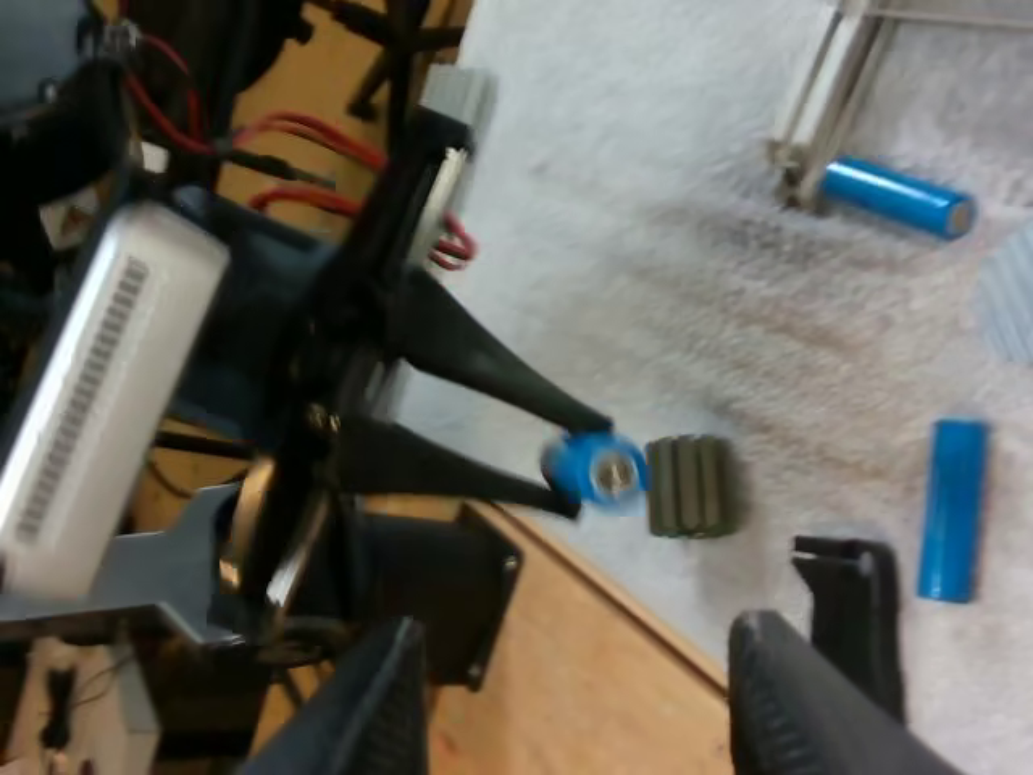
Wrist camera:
- the blue cylinder at pixel (x=941, y=210) - width: 1.7 cm
- the blue cylinder at pixel (x=941, y=210) range from camera: 37.1 cm
